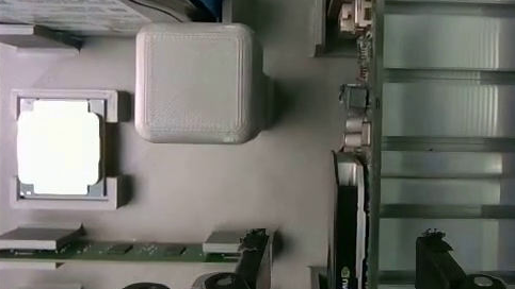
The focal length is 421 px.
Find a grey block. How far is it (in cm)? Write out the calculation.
Pixel: (197, 80)
Edge pixels: (135, 83), (261, 83)
Span in pixels = 261 - 135 = 126 px
Actual span: about 2.9 cm
Distance = focal length * actual span / span in pixels = 421 * 2.9 / 126 = 9.7 cm
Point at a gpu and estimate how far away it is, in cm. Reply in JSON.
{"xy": [353, 224], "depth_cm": 16.3}
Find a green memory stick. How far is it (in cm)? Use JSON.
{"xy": [128, 250], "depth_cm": 22.3}
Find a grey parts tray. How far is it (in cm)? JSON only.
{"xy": [289, 22], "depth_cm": 23.8}
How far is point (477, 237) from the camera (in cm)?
24.6
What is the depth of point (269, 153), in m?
0.239
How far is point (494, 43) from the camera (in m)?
0.243
